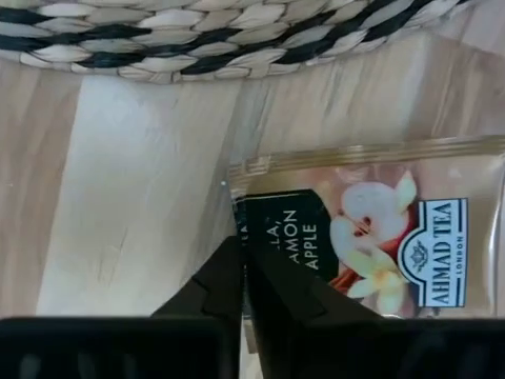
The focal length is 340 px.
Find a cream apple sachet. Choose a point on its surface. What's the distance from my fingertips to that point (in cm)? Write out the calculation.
Where the fingertips would meet: at (246, 252), depth ~ 11.0 cm
Cream apple sachet: at (377, 212), depth ~ 9.0 cm
Ahead = object depth - fingertip depth = 9.0 - 11.0 = -2.0 cm
Right of the fingertips ~ 3.3 cm
Down from the fingertips ~ -1.4 cm
Distance = sqrt(ahead**2 + right**2 + down**2) = sqrt((-2.0)**2 + 3.3**2 + (-1.4)**2) = 4.1 cm
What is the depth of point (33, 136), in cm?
8.4
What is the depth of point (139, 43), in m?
0.079
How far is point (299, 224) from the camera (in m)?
0.091
